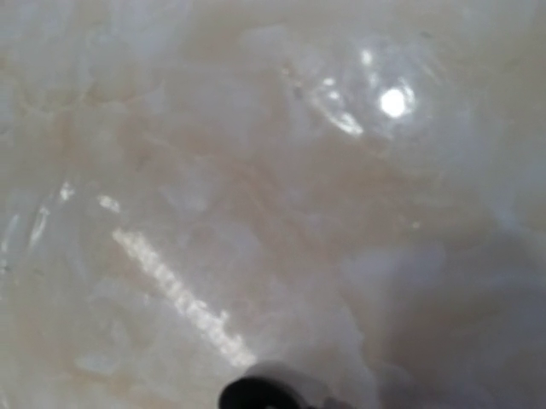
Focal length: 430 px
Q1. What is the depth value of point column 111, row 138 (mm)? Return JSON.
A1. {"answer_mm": 126}

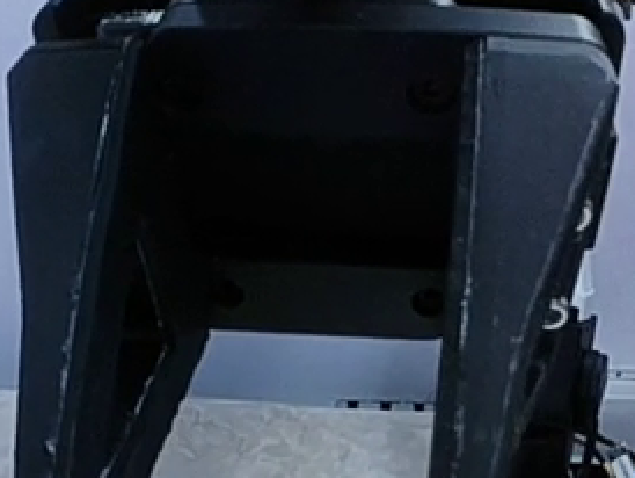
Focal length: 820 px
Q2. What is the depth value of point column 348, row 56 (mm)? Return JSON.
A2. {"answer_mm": 120}

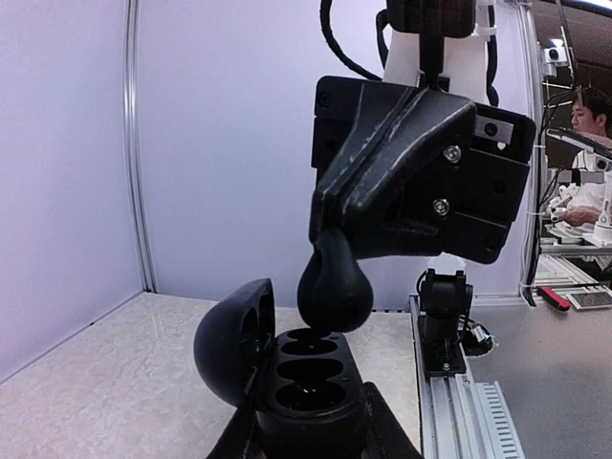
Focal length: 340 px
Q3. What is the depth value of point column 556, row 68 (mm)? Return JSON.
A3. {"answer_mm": 553}

